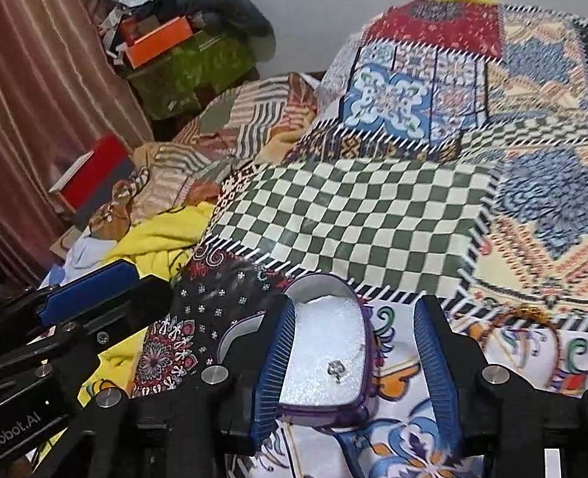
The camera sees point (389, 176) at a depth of 29.2 cm.
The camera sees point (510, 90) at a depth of 42.0 cm.
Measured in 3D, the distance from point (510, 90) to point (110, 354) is 65.4 cm.
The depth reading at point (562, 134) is 30.6 cm.
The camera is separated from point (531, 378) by 15.9 cm.
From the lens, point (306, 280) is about 24.9 cm away.
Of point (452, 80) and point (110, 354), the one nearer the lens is point (110, 354).
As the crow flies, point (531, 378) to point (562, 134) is 29.3 cm.
